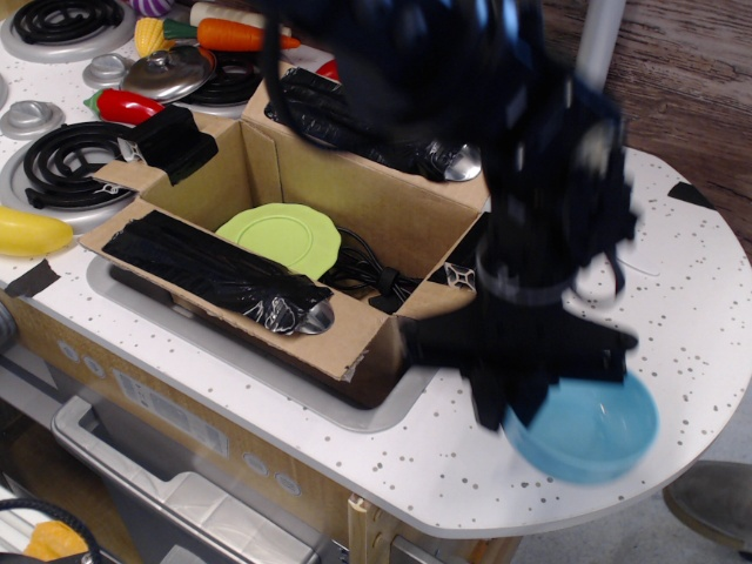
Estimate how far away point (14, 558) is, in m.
0.261
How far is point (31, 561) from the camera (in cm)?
26.0
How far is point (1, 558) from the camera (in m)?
0.261
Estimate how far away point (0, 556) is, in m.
0.262
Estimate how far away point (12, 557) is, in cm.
26.1
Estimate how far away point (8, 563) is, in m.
0.260
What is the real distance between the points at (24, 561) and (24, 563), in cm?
0.1
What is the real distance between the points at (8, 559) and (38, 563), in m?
0.011
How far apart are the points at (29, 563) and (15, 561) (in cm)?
0.5
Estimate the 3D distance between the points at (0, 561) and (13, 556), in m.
0.004
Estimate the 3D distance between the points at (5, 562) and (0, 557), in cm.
0.3
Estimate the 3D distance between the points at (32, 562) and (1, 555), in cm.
1.2
